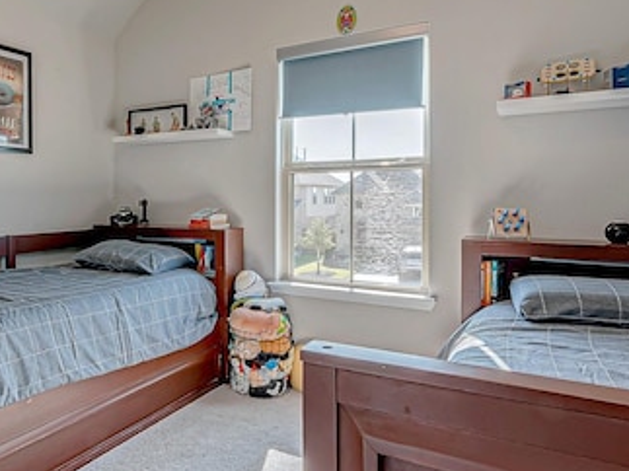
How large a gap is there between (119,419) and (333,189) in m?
1.85

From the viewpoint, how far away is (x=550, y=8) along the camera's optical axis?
2.81 meters

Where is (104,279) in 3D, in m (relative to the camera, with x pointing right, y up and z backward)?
(-1.20, -0.25, -2.73)

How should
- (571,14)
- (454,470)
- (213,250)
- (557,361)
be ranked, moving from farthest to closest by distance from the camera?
1. (213,250)
2. (571,14)
3. (557,361)
4. (454,470)

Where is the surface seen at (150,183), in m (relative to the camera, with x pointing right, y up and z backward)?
(-1.28, 0.40, -3.79)

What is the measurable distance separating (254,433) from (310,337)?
0.91 m

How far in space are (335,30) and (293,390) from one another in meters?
2.22

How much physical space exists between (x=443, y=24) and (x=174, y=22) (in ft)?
6.21

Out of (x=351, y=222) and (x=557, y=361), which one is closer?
(x=557, y=361)

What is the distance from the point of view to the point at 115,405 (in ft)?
7.66

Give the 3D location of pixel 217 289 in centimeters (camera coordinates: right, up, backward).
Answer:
(-65, -34, -327)

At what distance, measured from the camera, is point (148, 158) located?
12.4 ft

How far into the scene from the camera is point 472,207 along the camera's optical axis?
118 inches

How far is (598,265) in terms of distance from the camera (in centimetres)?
264

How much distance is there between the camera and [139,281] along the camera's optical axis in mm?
2709

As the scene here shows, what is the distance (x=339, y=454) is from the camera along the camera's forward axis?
940 millimetres

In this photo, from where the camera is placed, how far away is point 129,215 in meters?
3.63

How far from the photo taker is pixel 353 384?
3.08 ft

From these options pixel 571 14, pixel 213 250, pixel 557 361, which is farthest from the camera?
pixel 213 250

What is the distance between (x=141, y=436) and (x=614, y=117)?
270cm

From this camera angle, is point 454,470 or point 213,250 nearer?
point 454,470

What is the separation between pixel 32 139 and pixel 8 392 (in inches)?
80.9
